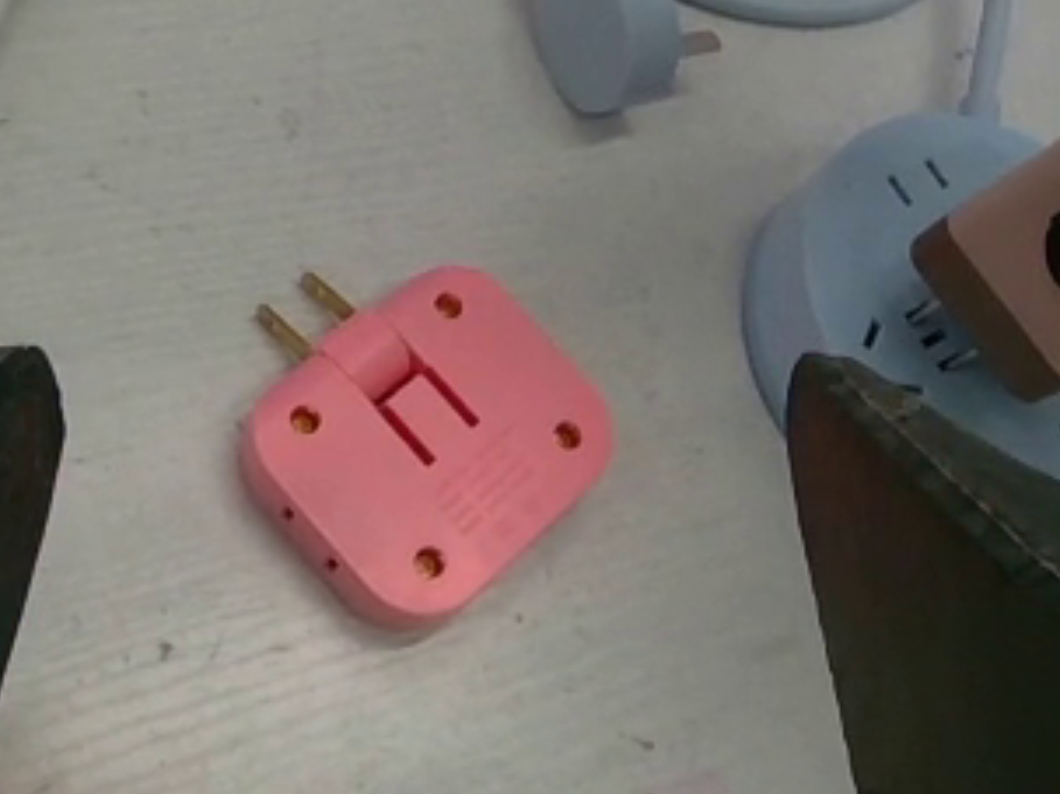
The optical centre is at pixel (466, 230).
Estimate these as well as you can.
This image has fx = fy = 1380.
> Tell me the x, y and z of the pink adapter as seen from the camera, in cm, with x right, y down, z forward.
(-0.8, 5.0, 26.4)
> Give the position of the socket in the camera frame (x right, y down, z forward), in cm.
(8.2, 1.4, 29.8)
